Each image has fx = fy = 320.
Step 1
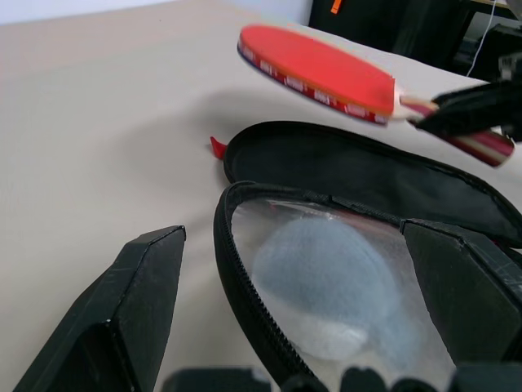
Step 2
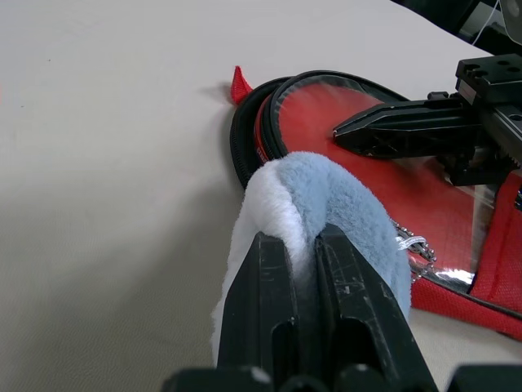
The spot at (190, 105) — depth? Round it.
19 centimetres
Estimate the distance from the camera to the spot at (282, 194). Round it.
9 centimetres
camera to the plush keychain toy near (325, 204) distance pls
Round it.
10 centimetres
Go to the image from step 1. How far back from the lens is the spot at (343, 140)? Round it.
35 centimetres
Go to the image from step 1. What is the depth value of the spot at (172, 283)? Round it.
9 centimetres
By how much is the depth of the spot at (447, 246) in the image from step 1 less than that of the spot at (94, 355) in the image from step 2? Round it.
2 centimetres
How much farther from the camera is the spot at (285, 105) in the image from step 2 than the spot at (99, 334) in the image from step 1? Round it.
14 centimetres
